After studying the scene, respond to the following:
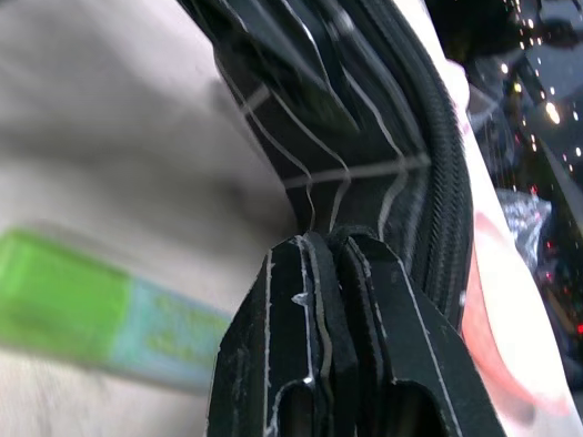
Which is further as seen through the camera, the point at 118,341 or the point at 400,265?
the point at 118,341

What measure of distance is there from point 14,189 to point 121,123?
1.92 inches

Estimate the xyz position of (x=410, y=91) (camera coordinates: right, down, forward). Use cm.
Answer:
(2.9, -3.1, 10.5)

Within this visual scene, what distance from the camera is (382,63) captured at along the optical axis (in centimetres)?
10.2

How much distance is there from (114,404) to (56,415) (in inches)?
0.60

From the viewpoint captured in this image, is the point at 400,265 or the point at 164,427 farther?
the point at 164,427

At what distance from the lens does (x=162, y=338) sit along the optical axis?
0.409 ft

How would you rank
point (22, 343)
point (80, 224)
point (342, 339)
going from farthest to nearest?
1. point (80, 224)
2. point (22, 343)
3. point (342, 339)

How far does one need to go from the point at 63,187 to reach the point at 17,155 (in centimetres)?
1.5

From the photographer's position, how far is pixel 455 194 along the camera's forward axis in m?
0.10

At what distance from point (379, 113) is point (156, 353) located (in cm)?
8.8

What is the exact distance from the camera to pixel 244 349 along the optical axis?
0.207ft

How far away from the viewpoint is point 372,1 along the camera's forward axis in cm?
9.8

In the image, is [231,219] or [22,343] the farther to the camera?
[231,219]

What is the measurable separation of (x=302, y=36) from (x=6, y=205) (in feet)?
0.30

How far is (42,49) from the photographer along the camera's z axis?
143 mm

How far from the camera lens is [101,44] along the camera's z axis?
16.3 cm

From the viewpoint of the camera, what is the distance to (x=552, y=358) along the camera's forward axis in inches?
13.65

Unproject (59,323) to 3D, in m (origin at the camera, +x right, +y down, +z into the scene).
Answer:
(-0.057, 0.026, 0.106)

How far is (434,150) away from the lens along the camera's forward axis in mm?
107

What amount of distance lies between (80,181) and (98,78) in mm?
46

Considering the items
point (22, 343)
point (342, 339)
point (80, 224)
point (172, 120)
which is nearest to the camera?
point (342, 339)

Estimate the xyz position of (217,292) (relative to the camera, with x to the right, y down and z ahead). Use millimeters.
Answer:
(-27, 27, 160)
